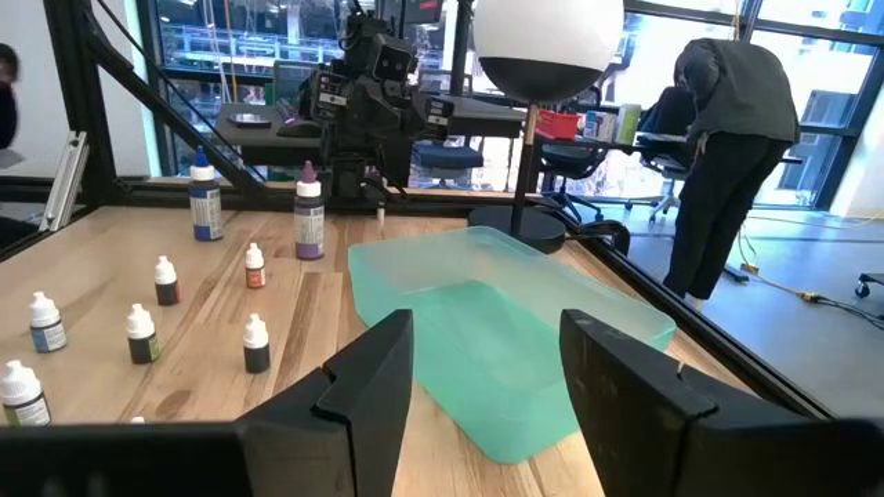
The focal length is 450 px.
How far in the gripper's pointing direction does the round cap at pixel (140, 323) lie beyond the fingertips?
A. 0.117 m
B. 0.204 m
B.
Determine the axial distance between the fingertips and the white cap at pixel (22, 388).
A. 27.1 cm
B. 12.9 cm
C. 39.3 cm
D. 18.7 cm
B.
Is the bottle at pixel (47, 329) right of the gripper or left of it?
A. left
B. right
A.
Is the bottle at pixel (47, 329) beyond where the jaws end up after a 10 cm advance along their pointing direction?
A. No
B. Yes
B.
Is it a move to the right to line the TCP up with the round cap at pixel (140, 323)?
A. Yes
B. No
B.
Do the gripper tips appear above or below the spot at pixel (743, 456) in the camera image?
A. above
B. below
A.
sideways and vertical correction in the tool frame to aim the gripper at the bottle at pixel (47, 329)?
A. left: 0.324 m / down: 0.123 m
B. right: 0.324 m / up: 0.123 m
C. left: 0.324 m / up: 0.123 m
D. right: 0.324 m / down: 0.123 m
A.
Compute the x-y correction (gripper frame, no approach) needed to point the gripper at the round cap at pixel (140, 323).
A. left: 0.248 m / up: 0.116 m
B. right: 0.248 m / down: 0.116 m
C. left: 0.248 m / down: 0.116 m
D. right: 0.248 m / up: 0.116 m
C.
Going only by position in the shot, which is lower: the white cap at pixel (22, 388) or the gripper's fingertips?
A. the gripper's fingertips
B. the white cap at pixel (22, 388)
B.
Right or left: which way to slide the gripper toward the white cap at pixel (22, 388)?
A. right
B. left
B.
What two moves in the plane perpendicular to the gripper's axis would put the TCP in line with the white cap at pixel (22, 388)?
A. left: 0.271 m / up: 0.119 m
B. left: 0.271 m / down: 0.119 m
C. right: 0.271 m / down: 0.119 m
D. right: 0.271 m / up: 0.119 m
B.
